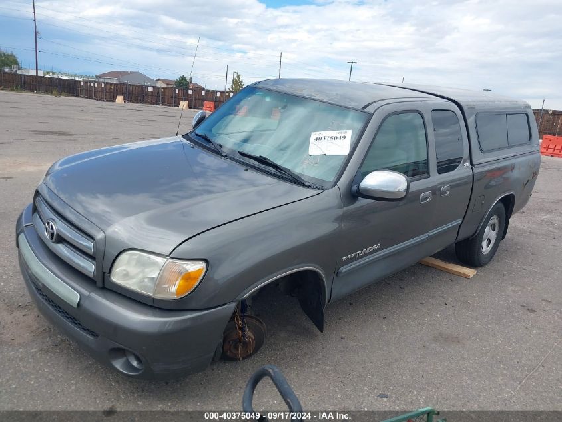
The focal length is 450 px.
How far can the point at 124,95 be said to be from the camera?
154 ft

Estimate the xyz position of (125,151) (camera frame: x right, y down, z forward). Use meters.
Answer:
(-1.18, -0.45, 3.44)

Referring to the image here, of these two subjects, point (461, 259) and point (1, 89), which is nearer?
point (461, 259)

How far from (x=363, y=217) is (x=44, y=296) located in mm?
2009

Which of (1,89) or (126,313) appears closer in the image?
(126,313)

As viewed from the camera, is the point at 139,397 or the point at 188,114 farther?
the point at 188,114

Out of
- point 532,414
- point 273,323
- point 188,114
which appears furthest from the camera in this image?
point 188,114

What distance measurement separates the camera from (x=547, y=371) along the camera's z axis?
319 cm

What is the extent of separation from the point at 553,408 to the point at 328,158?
2.09m

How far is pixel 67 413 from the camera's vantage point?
237 centimetres

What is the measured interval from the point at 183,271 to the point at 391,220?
67.9 inches

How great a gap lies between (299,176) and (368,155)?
21.4 inches

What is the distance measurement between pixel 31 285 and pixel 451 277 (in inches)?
152

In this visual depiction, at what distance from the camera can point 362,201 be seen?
3.05 metres

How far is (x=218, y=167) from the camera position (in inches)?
122

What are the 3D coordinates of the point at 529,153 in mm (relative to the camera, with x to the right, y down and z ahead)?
(2868, -662, 5260)

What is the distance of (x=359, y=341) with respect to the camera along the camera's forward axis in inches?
131

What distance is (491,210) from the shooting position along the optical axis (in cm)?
472

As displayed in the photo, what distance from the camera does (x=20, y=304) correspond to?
332cm

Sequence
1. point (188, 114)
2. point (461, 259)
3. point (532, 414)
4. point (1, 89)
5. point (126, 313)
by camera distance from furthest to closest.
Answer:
point (1, 89) → point (188, 114) → point (461, 259) → point (532, 414) → point (126, 313)

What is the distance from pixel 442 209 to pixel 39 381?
10.5 feet

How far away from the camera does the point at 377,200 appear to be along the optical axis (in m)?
2.93

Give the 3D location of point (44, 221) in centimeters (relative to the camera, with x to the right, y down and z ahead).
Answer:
(-142, 6, 272)
